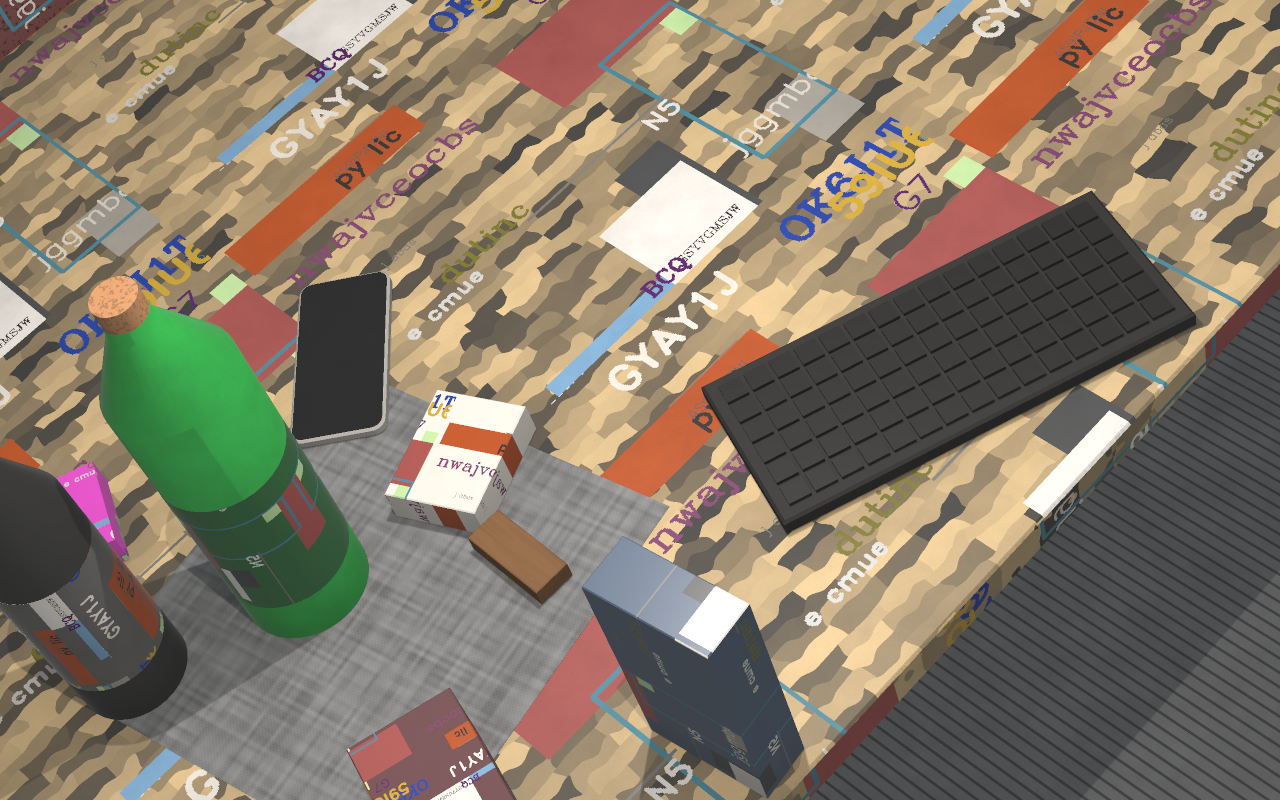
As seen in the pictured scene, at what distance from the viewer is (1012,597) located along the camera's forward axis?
84.49 inches

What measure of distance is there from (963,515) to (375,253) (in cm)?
51.0

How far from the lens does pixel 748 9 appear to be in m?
1.70

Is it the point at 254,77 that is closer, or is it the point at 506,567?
the point at 506,567

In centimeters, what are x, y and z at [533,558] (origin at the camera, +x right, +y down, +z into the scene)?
(-6.9, 10.3, 142.1)

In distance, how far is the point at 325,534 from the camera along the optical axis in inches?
55.06

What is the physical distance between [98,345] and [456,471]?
353 mm

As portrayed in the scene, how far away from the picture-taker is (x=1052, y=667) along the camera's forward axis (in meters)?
2.09

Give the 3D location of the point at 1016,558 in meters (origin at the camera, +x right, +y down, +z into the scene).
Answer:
(0.236, 0.099, 1.369)

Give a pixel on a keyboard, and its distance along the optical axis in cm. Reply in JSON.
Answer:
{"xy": [944, 359], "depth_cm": 143.6}

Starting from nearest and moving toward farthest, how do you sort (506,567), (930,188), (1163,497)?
(506,567) < (930,188) < (1163,497)

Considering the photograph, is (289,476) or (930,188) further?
(930,188)

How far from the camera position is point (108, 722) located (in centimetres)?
144.3

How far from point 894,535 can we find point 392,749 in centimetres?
34.3

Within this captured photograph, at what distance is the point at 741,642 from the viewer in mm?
1189

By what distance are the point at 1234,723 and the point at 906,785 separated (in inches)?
12.09

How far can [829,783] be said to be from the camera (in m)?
2.08

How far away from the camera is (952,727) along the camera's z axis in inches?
81.85
